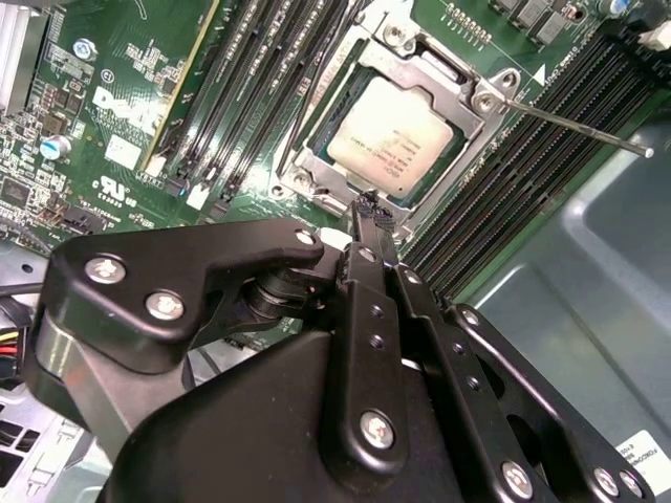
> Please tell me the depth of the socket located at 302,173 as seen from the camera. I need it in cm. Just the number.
18.3
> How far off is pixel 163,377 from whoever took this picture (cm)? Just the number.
6.8
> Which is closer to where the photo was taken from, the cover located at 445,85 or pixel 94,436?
pixel 94,436
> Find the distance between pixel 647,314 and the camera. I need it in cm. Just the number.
14.3
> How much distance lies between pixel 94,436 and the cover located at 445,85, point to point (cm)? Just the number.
15.9
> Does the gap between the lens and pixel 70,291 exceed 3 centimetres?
yes
